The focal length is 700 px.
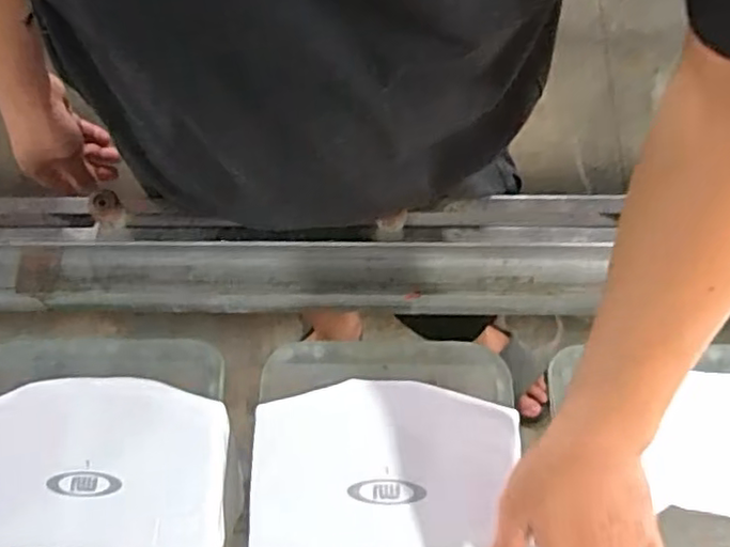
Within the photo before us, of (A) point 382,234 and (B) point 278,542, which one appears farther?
(A) point 382,234

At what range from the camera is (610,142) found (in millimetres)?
1550

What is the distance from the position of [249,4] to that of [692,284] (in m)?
0.258

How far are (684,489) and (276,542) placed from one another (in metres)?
0.299

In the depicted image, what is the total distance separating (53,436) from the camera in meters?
0.534

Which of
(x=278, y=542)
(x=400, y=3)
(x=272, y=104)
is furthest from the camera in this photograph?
(x=278, y=542)

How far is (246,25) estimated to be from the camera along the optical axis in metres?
0.296

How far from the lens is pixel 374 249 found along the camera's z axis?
0.589 metres

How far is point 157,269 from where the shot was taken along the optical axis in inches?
23.05

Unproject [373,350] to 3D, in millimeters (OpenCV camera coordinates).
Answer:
(6, 63, 563)

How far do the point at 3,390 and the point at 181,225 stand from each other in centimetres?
19.8

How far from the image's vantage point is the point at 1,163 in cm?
166.0

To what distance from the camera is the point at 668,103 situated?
37.4 centimetres

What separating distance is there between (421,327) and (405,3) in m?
0.687

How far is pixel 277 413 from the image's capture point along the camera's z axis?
0.540 metres

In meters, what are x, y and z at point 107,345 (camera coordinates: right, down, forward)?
(-0.219, 0.061, 0.574)

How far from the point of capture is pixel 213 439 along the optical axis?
53.5 cm

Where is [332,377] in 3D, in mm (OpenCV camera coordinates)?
(-26, 84, 553)

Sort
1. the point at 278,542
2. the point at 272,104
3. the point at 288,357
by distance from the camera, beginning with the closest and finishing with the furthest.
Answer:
the point at 272,104, the point at 278,542, the point at 288,357

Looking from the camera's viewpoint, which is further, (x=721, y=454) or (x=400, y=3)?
(x=721, y=454)

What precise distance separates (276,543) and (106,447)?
0.153 metres

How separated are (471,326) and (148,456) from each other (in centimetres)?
52.3
